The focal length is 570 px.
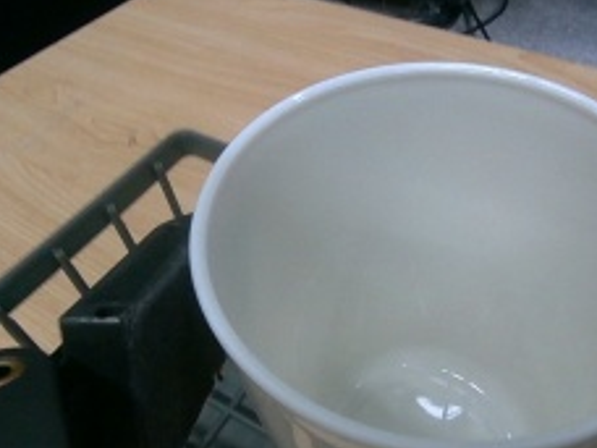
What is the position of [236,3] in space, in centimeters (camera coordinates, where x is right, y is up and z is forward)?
(-4.8, 17.5, 46.2)

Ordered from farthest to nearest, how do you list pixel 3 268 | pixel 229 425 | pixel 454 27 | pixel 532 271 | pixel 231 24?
pixel 454 27
pixel 231 24
pixel 3 268
pixel 229 425
pixel 532 271

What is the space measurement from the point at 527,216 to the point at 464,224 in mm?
14

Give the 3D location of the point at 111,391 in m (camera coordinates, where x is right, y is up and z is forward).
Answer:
(-0.023, -0.021, 0.073)

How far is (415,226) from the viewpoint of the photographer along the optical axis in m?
0.117

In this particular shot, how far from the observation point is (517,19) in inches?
57.11

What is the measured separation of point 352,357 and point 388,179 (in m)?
0.051

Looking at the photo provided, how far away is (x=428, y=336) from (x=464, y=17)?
1.508m

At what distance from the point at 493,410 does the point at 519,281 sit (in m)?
0.037

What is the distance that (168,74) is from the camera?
0.399 metres

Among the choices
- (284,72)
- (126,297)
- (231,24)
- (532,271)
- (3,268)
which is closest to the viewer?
(126,297)

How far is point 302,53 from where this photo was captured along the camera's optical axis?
402mm

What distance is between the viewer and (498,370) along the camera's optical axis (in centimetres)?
13.1

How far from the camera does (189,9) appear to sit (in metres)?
0.462

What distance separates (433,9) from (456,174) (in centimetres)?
145.7

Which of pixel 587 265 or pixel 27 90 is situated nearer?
pixel 587 265

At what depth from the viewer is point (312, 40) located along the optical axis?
412 mm

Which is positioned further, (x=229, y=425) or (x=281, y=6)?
(x=281, y=6)

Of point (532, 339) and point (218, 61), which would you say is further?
point (218, 61)

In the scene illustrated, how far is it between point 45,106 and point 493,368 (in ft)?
1.145

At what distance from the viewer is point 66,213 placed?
31.8 centimetres

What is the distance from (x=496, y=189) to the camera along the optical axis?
0.105 metres

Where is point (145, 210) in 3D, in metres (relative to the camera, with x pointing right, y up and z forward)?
(-0.079, 0.007, 0.311)
